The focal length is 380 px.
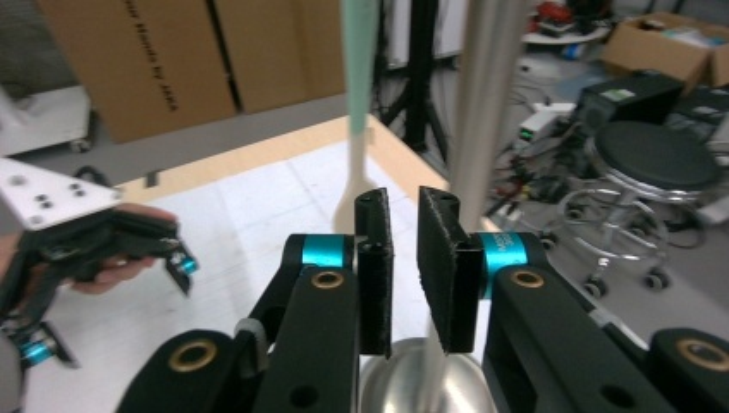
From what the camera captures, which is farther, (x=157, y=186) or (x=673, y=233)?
(x=673, y=233)

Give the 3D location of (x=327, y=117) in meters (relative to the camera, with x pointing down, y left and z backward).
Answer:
(-0.482, 0.204, -2.055)

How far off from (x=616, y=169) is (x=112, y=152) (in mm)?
2130

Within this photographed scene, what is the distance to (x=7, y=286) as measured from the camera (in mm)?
273

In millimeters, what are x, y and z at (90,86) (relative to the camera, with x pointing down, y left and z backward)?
(-544, 1257, -1697)

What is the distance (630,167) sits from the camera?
0.971m

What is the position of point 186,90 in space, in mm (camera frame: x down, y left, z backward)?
(-586, 905, -1890)

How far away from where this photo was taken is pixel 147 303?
0.459 m

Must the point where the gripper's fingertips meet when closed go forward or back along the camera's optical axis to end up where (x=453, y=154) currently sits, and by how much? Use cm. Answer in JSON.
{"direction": "forward", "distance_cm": 4.5}

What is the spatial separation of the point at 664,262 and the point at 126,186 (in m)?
1.481

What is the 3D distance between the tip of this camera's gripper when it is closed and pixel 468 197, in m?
0.064

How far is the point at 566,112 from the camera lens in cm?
187.4

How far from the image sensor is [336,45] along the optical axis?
206.9 centimetres

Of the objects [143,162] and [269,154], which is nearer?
[269,154]

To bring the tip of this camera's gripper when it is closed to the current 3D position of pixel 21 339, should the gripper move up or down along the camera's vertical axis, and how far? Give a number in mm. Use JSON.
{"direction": "down", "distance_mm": 89}

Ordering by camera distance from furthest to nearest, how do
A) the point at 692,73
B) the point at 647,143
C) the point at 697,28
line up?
the point at 697,28 > the point at 692,73 > the point at 647,143

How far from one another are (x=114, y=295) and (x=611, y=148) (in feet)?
3.868

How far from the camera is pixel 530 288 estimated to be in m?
0.067

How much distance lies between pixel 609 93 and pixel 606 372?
5.579 ft

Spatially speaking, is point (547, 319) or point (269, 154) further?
point (269, 154)

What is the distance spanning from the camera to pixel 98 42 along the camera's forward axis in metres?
1.609

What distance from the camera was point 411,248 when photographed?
51.2cm

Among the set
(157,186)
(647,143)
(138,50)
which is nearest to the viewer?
(157,186)

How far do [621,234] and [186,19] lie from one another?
201.5 centimetres

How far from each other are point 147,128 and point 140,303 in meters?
1.757

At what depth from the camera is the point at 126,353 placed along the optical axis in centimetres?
41.3

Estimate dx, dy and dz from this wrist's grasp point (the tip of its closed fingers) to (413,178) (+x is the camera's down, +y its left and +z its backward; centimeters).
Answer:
(-5.4, -7.5, -53.5)
